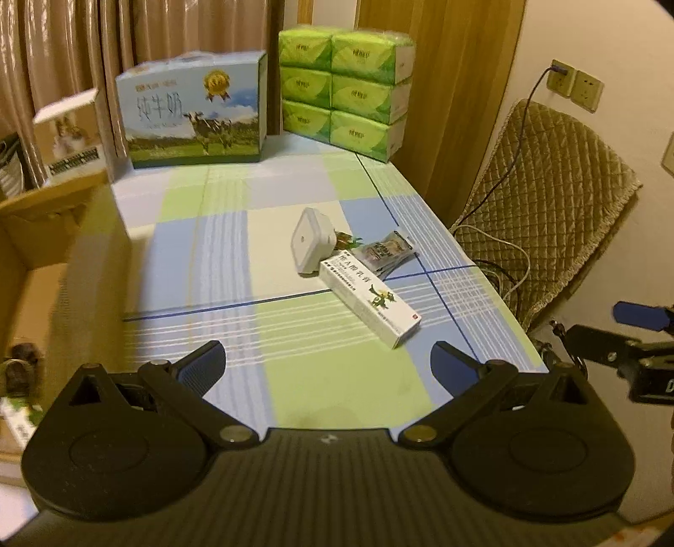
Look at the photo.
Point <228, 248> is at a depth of 0.403 m.
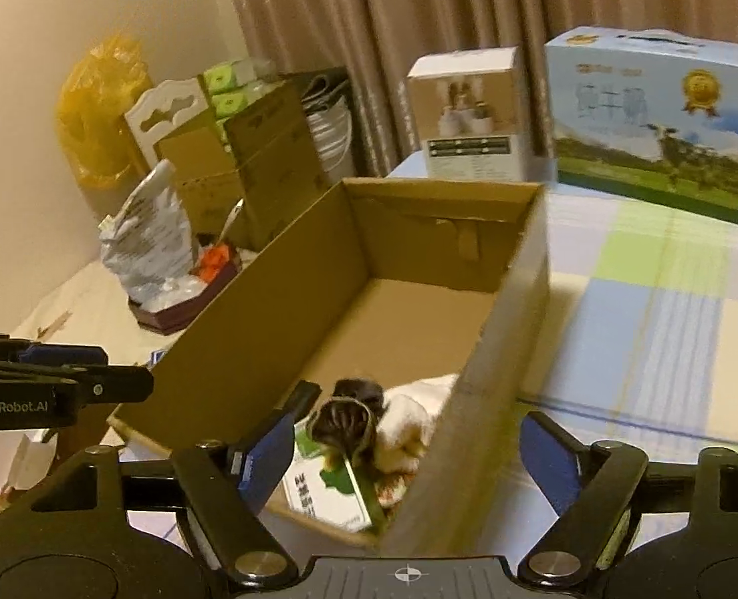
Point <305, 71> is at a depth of 1.818 m.
